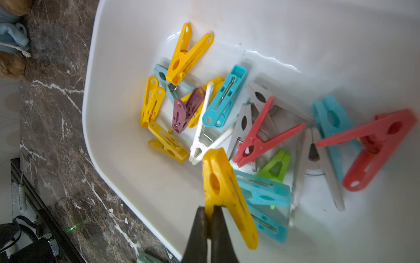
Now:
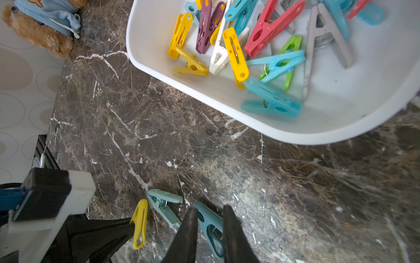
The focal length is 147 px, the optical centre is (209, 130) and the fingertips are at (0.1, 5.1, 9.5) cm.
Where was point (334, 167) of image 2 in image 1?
out of view
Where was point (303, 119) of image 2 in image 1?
[289, 242]
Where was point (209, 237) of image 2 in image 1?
out of view
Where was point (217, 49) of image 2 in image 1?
[196, 144]
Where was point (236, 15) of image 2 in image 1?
[216, 120]
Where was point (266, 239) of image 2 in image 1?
out of view
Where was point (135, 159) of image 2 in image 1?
[120, 217]
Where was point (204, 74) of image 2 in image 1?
[183, 161]
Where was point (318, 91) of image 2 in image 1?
[305, 213]
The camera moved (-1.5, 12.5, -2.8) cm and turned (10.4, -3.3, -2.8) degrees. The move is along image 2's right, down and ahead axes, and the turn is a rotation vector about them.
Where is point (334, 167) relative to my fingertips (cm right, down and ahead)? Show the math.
In image 1: out of view, so can't triangulate
Depth ≈ 12.7 cm
Right of the camera ≈ 10.8 cm
Down from the camera ≈ 3.0 cm
From the fingertips = (right, down, depth) − fingertips = (10.8, 3.0, 12.7) − (0.1, 5.1, 9.5) = (10.7, -2.1, 3.2) cm
Is that point where the fingertips would close? no
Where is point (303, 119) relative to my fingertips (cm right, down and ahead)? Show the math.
In image 1: (289, 242)
Lens distortion: small
Without the rotation = (289, 242) rotated by (-10.4, 3.3, 2.8) degrees = (309, 303)
Shift in y = 303 − 119 = 184 px
Pixels from centre = 303 − 130 = 173 px
Depth = (focal length × move down − pixels from centre × move ahead) ÷ shift = (147 × 12.5 − 173 × (-2.8)) ÷ 184 = (1837.5 − (-484.4)) ÷ 184 = 2321.9 ÷ 184 = 12.6 cm
Right of the camera = (x − centre x) × depth ÷ focal length = (303 − 209) × 12.6 ÷ 147 = 8.1 cm
Down from the camera = (y − centre y) × depth ÷ focal length = (119 − 130) × 12.6 ÷ 147 = -0.9 cm
From the fingertips = (right, down, depth) − fingertips = (8.1, -0.9, 12.6) − (0.1, 5.1, 9.5) = (8.0, -6.0, 3.1) cm
Is that point where the fingertips would close? no
